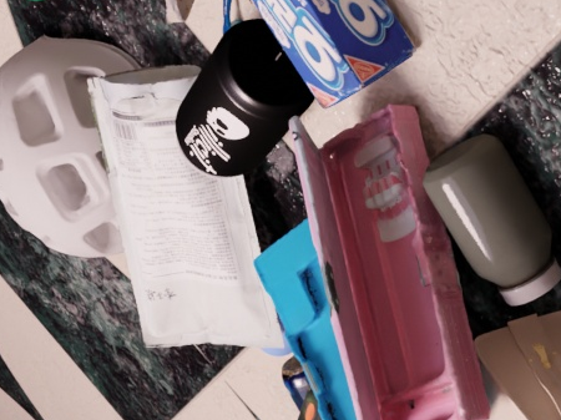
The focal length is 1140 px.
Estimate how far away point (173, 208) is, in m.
1.010
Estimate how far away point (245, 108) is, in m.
0.845
